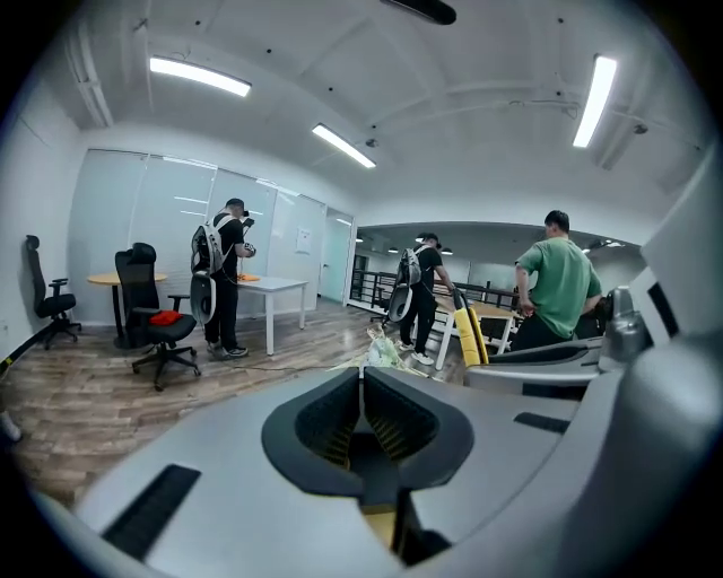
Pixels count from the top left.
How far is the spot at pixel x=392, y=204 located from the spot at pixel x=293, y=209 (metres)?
Straight line: 2.214 metres.
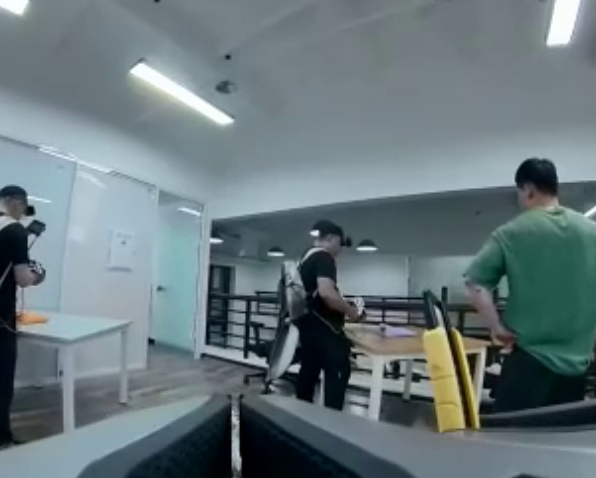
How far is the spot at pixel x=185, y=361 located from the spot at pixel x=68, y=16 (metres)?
Straight line: 4.465 metres.
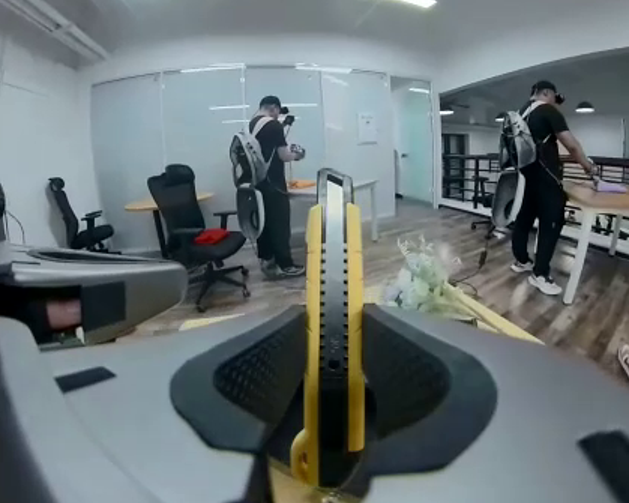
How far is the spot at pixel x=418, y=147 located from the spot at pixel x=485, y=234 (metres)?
Straight line: 2.316 metres.
